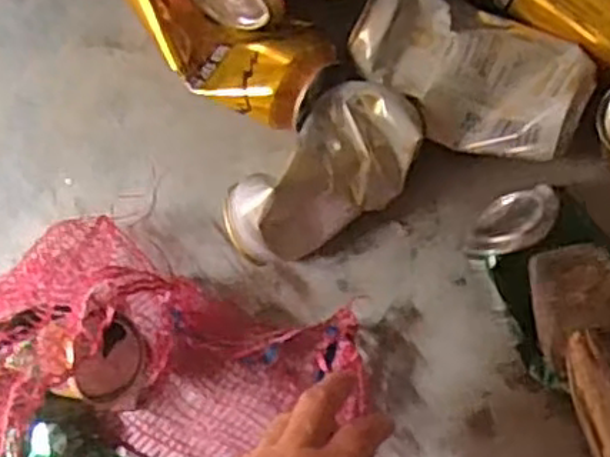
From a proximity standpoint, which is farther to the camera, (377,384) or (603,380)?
(377,384)

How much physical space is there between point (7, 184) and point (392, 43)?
0.28 meters

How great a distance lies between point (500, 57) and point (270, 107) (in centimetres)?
15.3

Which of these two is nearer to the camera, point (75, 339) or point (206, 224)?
point (75, 339)

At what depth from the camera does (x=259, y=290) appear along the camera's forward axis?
22.87 inches

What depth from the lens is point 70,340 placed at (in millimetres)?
489

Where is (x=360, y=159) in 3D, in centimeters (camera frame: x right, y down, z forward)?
(3.5, -4.4, 54.8)

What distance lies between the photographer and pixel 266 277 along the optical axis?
0.58 meters

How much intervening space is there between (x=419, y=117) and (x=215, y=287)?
176 millimetres

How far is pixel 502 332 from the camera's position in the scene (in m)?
0.57

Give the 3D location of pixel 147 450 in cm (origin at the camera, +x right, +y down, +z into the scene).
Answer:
(-10.1, 14.3, 55.7)

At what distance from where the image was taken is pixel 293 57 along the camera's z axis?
56.3 cm

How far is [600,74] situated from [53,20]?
0.39 metres

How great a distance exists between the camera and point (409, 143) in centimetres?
55.7

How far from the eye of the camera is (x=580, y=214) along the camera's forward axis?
0.58m

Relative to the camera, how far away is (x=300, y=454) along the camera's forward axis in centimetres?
39.5

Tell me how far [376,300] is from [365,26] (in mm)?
180

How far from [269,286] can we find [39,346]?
15.8 centimetres

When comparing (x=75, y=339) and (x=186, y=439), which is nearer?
(x=75, y=339)

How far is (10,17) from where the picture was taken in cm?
64.4

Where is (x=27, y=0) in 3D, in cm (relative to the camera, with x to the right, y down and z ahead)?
(-20.6, -16.9, 64.7)
